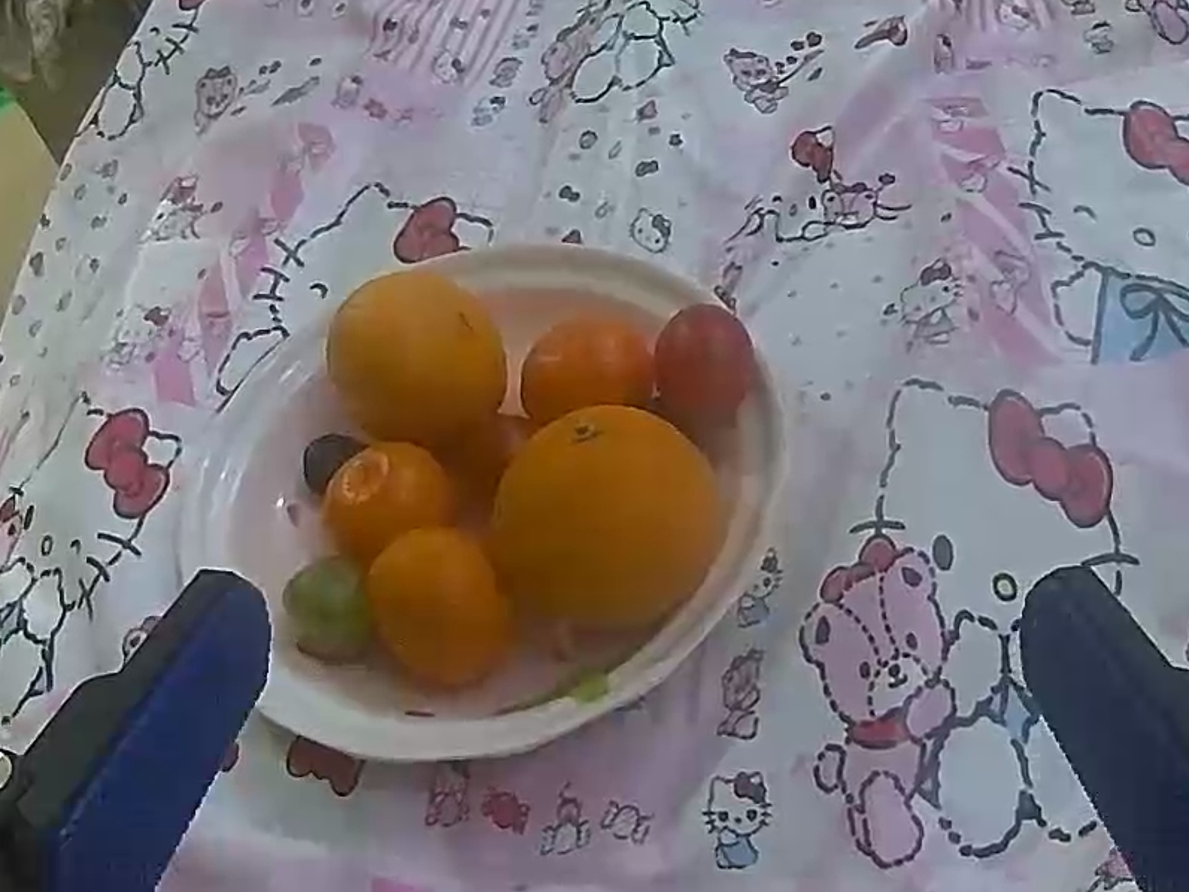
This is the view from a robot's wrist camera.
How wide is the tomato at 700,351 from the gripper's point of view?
0.029 m

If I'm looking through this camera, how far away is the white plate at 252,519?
0.290 m

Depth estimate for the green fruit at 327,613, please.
0.245 m

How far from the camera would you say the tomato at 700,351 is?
0.272 m

